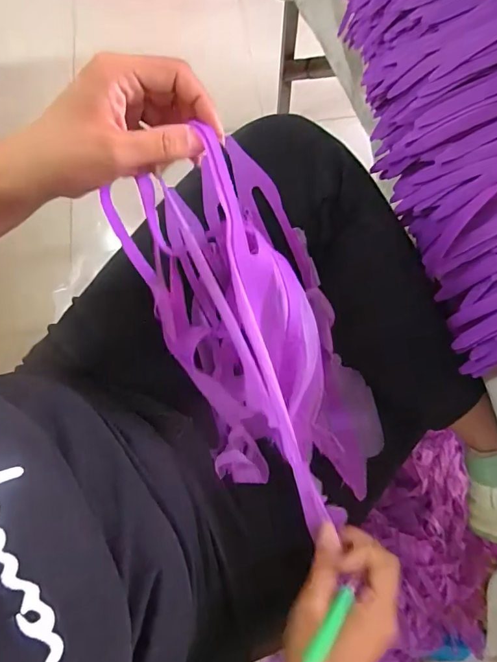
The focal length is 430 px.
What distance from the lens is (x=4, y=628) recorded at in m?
0.176

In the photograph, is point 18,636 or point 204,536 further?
point 204,536

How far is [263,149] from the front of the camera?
447 millimetres

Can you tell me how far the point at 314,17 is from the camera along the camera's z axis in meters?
0.996

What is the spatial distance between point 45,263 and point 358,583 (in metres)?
1.071

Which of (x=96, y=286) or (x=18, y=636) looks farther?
(x=96, y=286)

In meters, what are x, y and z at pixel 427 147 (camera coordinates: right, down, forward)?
(0.152, -0.156, 0.365)

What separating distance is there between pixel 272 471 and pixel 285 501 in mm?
35

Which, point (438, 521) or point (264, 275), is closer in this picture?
point (264, 275)

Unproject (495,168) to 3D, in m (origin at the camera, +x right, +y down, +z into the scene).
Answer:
(0.190, -0.125, 0.331)

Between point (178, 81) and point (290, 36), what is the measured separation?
4.040ft

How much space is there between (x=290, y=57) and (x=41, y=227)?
884mm

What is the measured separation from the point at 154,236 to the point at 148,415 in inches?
6.23

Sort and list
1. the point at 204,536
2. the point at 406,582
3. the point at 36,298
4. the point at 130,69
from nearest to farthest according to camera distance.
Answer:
1. the point at 130,69
2. the point at 204,536
3. the point at 406,582
4. the point at 36,298

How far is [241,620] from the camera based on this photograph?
43.3 centimetres

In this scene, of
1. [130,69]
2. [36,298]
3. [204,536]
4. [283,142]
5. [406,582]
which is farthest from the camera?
[36,298]

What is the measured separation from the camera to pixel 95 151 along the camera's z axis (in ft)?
0.829

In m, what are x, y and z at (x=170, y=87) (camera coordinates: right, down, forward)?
(-0.048, -0.150, 0.263)

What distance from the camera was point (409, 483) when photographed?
2.449 ft

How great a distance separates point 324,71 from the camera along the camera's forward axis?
4.116 ft

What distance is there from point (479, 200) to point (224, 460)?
0.995 feet

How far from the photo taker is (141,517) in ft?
1.007

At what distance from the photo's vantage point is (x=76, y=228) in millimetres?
956
